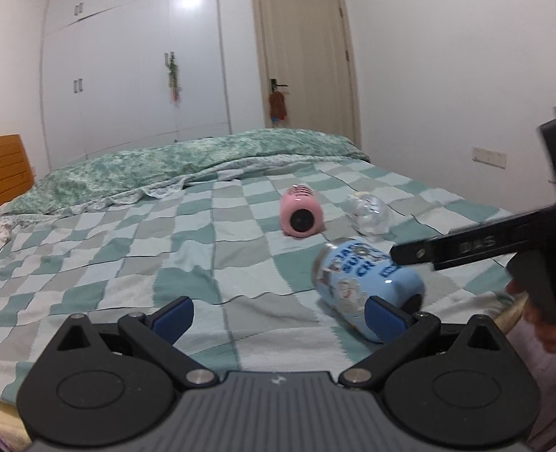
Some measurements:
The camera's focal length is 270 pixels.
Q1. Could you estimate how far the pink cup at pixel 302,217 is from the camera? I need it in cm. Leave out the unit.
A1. 49.7

